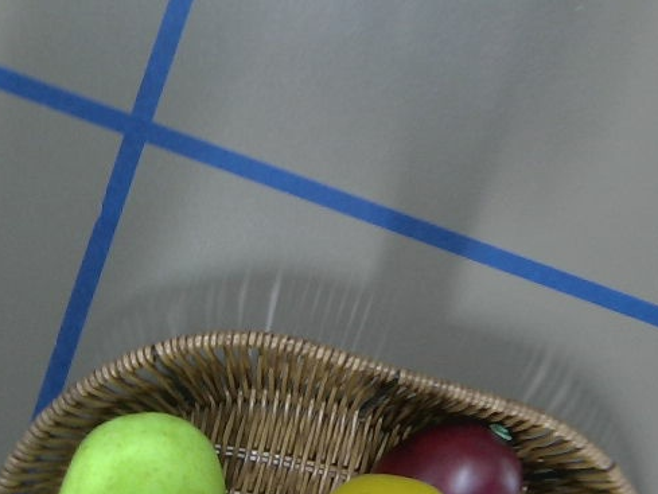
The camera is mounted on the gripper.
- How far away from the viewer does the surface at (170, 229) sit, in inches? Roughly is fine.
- 12 in.
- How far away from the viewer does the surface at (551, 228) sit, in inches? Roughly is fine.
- 12 in.
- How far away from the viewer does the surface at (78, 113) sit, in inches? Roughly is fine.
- 11 in.
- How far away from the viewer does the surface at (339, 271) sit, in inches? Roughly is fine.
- 12 in.
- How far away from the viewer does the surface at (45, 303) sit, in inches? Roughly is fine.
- 12 in.
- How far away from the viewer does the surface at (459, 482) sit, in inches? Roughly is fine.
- 10 in.
